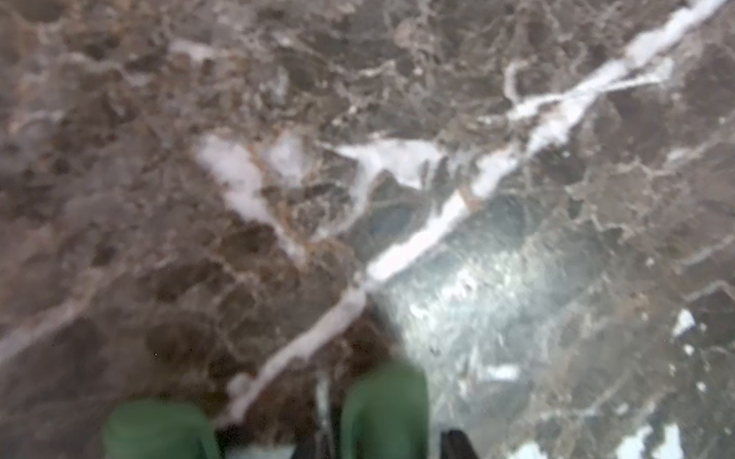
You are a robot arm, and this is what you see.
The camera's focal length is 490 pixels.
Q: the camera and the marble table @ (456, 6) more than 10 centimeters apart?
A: Nope.
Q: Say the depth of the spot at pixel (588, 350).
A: 12.3 centimeters.
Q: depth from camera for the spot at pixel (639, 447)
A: 14.1 centimeters.
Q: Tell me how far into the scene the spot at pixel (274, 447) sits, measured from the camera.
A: 10.5 centimeters.
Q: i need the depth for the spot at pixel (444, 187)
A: 9.7 centimeters.
